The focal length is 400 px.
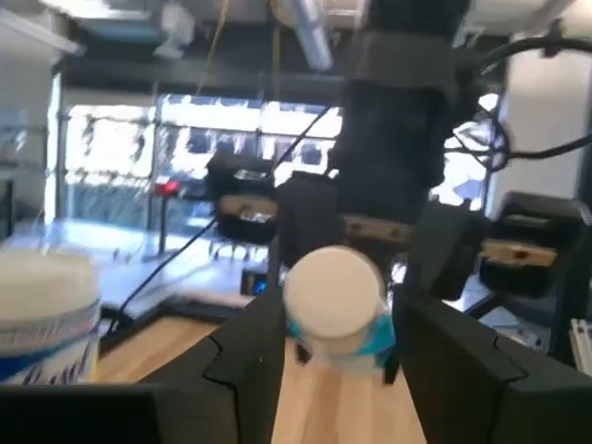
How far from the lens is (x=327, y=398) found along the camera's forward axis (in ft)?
1.76

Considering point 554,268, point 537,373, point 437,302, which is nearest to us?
point 537,373

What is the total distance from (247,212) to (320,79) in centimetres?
449.6

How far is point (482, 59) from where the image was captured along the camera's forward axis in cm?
17.6

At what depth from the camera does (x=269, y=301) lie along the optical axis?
91mm

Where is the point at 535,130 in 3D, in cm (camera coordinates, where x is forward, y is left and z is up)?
(394.6, -242.2, 92.6)

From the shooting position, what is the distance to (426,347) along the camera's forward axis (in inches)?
3.23

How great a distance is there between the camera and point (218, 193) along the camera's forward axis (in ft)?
0.72

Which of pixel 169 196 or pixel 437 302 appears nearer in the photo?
pixel 437 302

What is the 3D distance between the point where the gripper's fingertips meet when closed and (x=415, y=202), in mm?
103

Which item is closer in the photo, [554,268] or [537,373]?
[537,373]

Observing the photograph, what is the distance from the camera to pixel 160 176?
4773 millimetres

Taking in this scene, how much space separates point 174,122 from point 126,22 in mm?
1174

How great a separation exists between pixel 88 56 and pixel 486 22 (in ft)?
15.09

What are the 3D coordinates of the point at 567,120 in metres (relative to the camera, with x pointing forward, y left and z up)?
(3.826, -2.674, 0.999)

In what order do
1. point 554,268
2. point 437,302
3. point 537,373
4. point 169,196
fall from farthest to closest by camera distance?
point 169,196, point 554,268, point 437,302, point 537,373

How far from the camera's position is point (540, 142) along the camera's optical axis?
3.93 metres

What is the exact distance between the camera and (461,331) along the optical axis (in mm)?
75

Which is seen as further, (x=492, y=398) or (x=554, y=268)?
(x=554, y=268)

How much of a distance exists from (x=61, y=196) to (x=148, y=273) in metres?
1.93

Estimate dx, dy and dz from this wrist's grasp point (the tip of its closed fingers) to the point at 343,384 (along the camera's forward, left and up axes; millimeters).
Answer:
(472, -57, -218)

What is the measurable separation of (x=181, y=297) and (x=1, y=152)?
4.80 metres

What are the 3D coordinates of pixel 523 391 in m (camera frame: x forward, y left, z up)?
(0.054, -0.031, -0.023)

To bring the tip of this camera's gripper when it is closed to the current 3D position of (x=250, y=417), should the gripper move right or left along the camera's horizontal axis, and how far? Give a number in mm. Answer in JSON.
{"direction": "left", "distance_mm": 20}

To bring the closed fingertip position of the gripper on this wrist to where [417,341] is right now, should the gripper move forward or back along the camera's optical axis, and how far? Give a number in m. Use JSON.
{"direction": "back", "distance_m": 0.023}

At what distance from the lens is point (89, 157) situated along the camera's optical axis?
4.87 m
